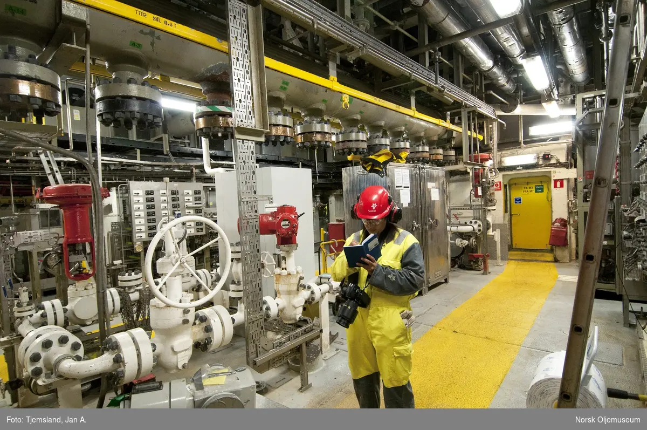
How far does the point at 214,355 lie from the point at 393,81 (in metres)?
3.74

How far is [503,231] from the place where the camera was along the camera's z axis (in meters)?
7.64

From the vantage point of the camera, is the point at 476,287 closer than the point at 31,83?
No

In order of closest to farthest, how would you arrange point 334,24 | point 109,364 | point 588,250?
1. point 588,250
2. point 109,364
3. point 334,24

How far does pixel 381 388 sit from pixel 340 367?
47cm

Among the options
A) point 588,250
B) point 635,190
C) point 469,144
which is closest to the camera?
point 588,250

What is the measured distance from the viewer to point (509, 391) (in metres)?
2.49

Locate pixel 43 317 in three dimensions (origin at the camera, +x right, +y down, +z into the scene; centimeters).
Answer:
(-229, 84, 264)

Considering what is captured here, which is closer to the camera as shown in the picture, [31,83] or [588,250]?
[588,250]

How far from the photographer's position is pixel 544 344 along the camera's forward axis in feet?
10.7

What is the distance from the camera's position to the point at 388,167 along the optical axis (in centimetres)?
461

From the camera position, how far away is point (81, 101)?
557 centimetres

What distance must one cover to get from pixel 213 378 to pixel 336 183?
7749 mm

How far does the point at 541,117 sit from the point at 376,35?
5480 millimetres

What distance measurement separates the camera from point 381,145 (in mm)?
3973

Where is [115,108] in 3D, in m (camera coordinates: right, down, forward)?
(-1.20, -0.61, 1.85)

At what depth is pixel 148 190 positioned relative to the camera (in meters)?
4.73

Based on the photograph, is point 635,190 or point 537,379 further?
point 635,190

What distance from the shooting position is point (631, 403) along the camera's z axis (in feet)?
7.71

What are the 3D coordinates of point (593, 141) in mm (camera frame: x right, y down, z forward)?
(3632, -992, 4332)

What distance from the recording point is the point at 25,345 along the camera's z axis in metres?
2.05

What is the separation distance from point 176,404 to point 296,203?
98.0 inches

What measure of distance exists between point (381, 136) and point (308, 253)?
1.72 m
